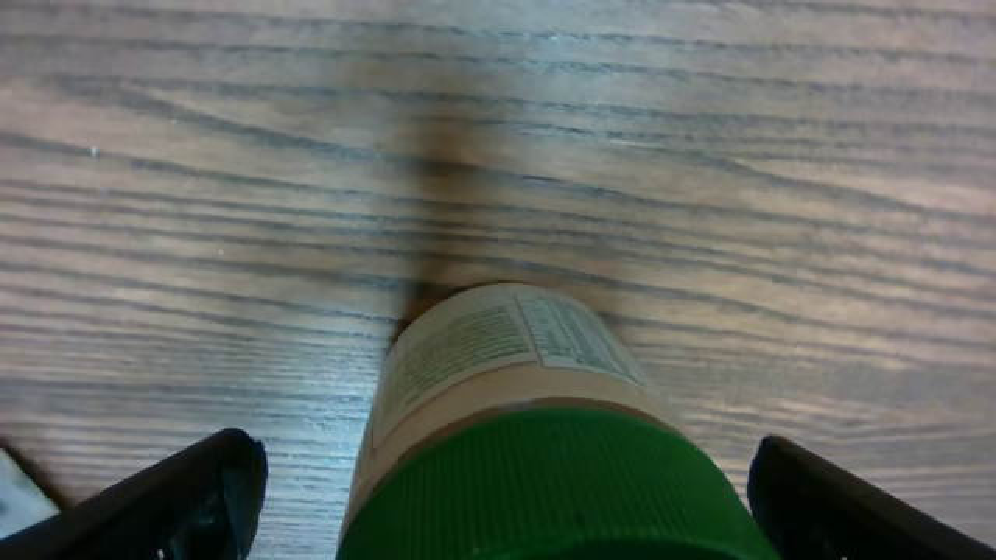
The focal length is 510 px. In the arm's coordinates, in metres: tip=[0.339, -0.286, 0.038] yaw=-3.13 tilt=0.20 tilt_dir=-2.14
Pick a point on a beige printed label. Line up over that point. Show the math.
Beige printed label: at (498, 350)
Going straight down, the gripper lands at: (478, 360)
Error right in the picture ≈ 0.000 m
Error up in the picture ≈ 0.020 m
Picture right, in the arm's axes = (cos(yaw), sin(yaw)) = (cos(-3.13), sin(-3.13)) = (-1.000, -0.012)
Picture up, in the arm's axes = (-sin(yaw), cos(yaw)) = (0.012, -1.000)
Move = error right × picture right + error up × picture up = 0.000 × (-1.000, -0.012) + 0.020 × (0.012, -1.000) = (0.000, -0.020) m
New position = tip + move = (0.339, -0.286) + (0.000, -0.020) = (0.339, -0.306) m
Length of the move = √(0.000² + (-0.020)²) = 0.02000 m
Lined up to begin with (within 0.02 m)? 0.02000 ≥ 0.02, so no
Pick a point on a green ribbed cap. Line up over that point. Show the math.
Green ribbed cap: at (547, 486)
Going straight down, the gripper lands at: (478, 360)
Error right in the picture ≈ 0.003 m
Error up in the picture ≈ 0.016 m (measured parallel to the ground, though from here the point appears below the landing spot)
Picture right, in the arm's axes = (cos(yaw), sin(yaw)) = (cos(-3.13), sin(-3.13)) = (-1.000, -0.012)
Picture up, in the arm's axes = (-sin(yaw), cos(yaw)) = (0.012, -1.000)
Move = error right × picture right + error up × picture up = 0.003 × (-1.000, -0.012) + 0.016 × (0.012, -1.000) = (-0.003, -0.016) m
New position = tip + move = (0.339, -0.286) + (-0.003, -0.016) = (0.336, -0.302) m
Length of the move = √((-0.003)² + (-0.016)²) = 0.016 m
Lined up to begin with (within 0.02 m)? 0.016 < 0.02, so yes
